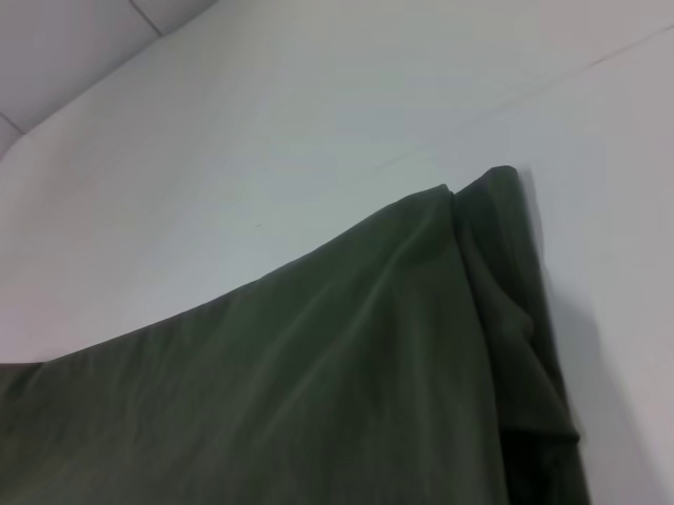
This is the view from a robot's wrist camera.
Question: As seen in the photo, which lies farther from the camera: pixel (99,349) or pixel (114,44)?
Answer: Pixel (114,44).

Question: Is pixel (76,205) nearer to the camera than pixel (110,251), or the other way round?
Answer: Pixel (110,251).

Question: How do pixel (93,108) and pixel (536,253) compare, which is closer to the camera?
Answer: Pixel (536,253).

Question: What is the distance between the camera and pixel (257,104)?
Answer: 61.8 cm.

